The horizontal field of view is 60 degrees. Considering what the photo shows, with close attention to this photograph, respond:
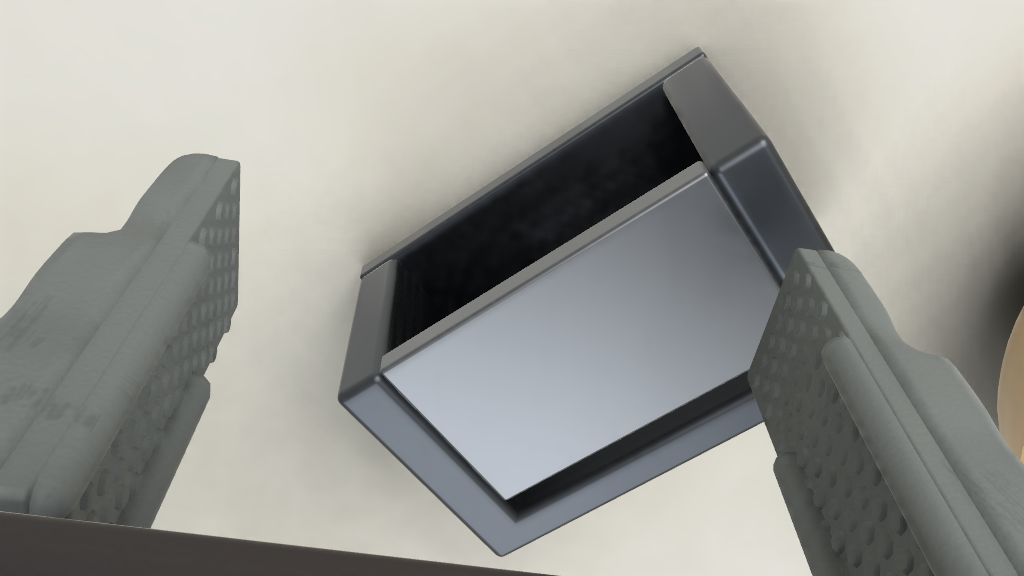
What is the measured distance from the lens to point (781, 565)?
29.6 centimetres

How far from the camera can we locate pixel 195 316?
0.412 ft

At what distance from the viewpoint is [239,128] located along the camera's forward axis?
0.688ft

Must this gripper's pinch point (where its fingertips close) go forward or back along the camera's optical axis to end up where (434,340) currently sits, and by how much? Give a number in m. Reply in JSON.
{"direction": "forward", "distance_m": 0.024}

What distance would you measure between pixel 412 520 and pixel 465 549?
0.021m

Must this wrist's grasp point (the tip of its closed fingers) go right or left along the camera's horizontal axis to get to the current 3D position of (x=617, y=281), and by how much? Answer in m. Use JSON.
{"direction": "right", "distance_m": 0.020}

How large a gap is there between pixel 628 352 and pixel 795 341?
42 millimetres

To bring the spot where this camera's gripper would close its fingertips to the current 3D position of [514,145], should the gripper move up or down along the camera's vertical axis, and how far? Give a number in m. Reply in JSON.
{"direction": "up", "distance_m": 0.032}

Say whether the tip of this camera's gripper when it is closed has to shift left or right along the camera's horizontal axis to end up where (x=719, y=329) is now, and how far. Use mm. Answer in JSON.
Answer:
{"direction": "right", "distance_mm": 41}

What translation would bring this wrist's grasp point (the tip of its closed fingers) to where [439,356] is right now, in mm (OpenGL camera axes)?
(-15, -16, -26)

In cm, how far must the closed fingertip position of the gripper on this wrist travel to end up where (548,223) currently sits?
6.9

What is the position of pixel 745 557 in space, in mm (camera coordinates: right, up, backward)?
(77, -88, -293)

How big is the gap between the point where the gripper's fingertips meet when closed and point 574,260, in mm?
20

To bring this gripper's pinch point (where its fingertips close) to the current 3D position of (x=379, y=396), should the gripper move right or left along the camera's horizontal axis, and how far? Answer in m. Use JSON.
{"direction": "left", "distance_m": 0.027}

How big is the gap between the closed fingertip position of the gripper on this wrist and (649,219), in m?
0.030

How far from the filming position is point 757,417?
0.190 m

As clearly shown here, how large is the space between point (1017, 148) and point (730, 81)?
0.076 metres

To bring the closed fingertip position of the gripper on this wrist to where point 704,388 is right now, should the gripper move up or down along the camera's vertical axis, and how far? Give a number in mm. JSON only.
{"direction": "down", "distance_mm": 23}

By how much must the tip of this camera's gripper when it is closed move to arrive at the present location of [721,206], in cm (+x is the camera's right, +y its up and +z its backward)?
(3.8, 1.3, -1.1)

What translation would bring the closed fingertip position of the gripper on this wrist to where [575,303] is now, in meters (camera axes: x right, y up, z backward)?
(0.012, -0.005, -0.020)
